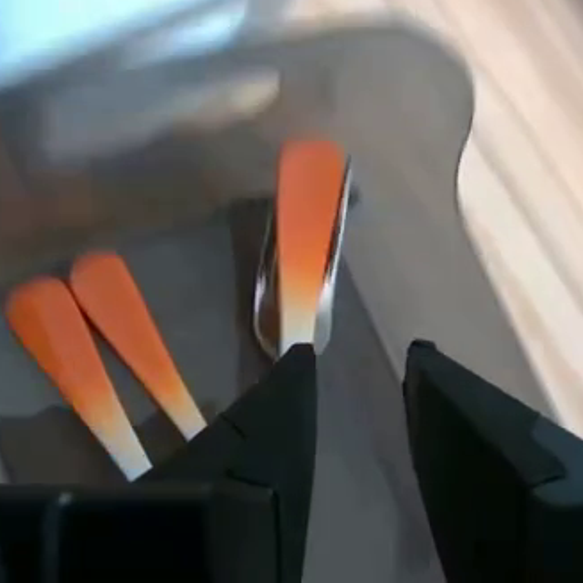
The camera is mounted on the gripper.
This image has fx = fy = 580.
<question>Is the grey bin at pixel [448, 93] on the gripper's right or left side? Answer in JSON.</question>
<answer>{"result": "right"}</answer>
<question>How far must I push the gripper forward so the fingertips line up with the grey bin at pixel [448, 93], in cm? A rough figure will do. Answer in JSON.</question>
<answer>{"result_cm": 17}</answer>
